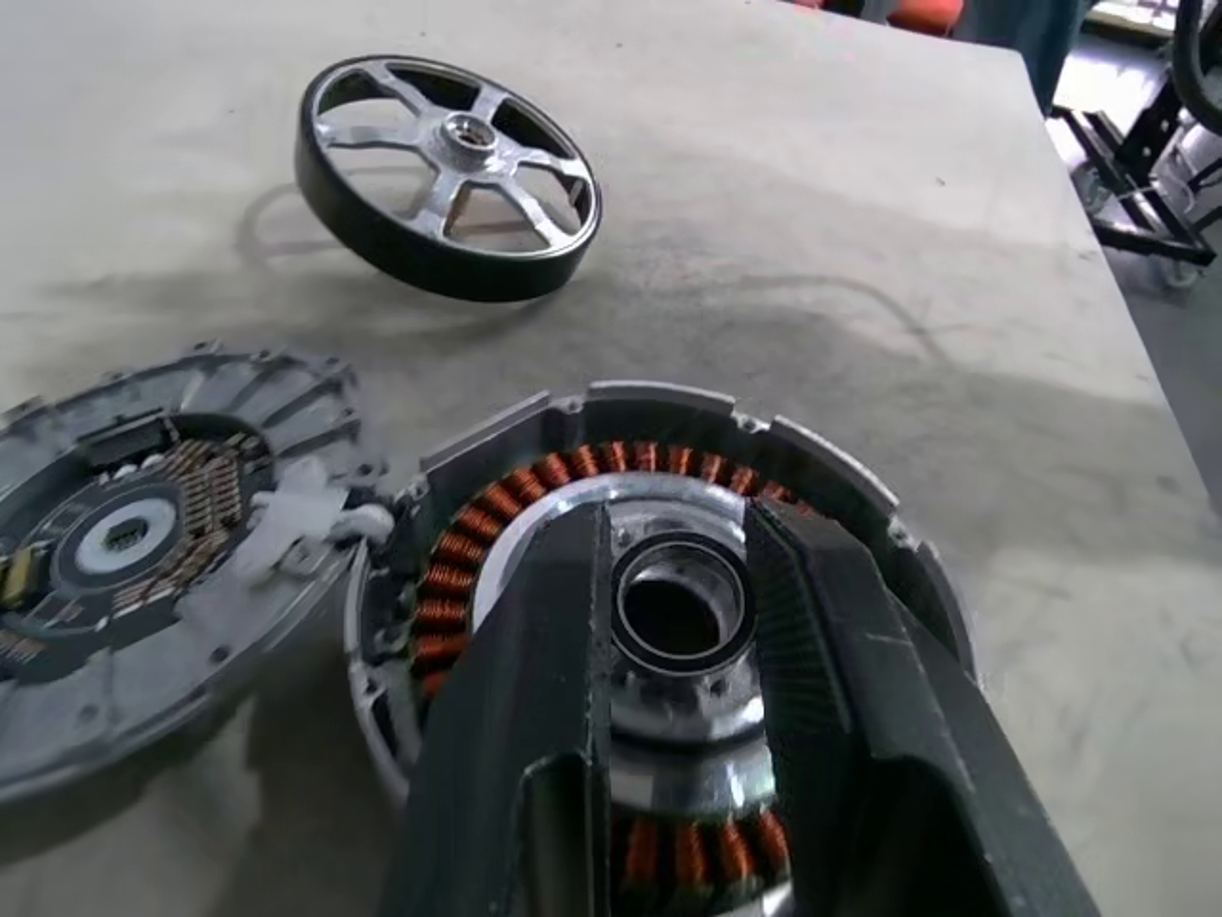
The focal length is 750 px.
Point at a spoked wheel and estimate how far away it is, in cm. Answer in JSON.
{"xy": [482, 138], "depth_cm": 20.9}
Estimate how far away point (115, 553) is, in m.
0.124
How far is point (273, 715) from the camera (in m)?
0.121
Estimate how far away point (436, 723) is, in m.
0.064
